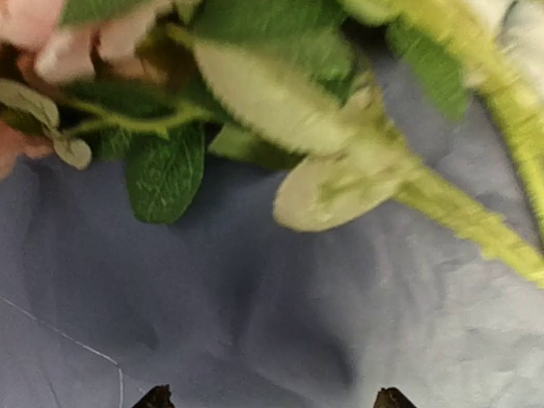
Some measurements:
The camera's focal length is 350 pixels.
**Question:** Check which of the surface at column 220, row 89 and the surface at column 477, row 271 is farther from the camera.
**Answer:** The surface at column 477, row 271 is the farther one.

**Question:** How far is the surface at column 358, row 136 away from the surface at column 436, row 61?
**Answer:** About 2.8 centimeters apart.

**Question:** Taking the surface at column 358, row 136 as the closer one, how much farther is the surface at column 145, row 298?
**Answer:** 5.2 centimeters behind.

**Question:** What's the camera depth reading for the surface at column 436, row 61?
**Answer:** 7.0 centimeters or so.

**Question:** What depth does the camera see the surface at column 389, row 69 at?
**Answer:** Approximately 10.6 centimeters.

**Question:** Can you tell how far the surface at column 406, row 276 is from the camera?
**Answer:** Maybe 10.6 centimeters.

